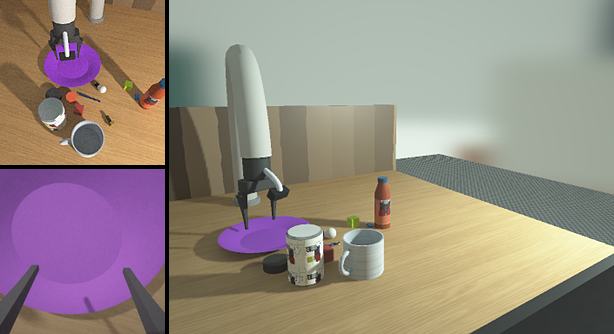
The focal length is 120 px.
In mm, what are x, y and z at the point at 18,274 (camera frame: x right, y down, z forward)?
(-90, 33, 164)

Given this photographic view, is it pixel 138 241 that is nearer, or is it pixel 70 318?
pixel 138 241

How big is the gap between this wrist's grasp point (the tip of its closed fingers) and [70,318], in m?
0.176

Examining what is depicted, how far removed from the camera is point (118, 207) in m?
0.123

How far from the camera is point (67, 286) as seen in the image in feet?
0.598

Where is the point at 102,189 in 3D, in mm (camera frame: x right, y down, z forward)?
(20, -61, 115)

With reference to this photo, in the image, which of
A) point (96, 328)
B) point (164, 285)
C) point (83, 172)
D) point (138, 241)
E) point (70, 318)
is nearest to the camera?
point (83, 172)

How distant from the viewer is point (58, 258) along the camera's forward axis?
6.20 inches

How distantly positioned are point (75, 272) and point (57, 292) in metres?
0.046

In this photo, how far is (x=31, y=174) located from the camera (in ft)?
0.350

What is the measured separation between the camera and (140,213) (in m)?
0.121

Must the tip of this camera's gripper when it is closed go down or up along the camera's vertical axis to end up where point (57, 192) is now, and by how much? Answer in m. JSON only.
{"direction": "up", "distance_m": 0.075}

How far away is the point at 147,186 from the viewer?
0.105m

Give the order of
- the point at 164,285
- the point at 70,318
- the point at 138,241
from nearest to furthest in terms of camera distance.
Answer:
the point at 138,241 < the point at 164,285 < the point at 70,318

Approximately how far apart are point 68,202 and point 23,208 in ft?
0.159

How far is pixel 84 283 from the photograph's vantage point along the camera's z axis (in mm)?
180

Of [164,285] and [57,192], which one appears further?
[164,285]

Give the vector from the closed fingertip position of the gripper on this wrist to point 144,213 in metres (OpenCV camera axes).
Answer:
(0.065, -0.054, 0.013)

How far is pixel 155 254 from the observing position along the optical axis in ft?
0.453

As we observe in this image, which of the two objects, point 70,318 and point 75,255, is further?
point 70,318

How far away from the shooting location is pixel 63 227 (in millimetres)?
136

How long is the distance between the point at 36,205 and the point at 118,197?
0.281ft

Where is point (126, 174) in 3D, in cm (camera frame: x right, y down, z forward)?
(3.8, -6.8, 10.2)

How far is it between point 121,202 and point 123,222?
0.90 inches

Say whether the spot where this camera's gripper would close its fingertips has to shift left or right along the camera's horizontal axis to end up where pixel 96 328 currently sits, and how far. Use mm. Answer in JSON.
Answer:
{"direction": "right", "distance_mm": 31}

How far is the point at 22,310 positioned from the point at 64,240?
17.5cm
